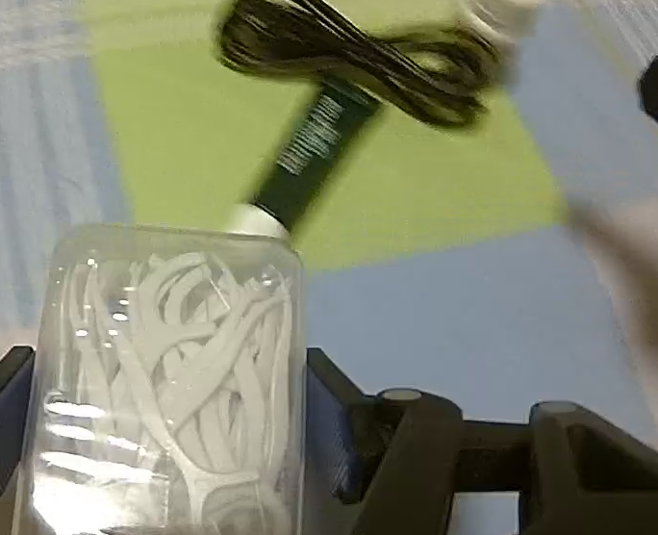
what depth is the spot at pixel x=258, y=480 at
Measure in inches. 5.3in.
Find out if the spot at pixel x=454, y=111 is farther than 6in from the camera Yes
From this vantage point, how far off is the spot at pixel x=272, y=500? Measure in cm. Estimated at 13.4cm.
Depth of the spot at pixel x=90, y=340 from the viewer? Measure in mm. It's roughly 137mm from the lens.
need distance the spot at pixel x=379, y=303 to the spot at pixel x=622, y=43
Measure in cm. approx 18.1cm
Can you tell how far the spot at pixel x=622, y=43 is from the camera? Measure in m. It's roughly 0.297m from the lens.
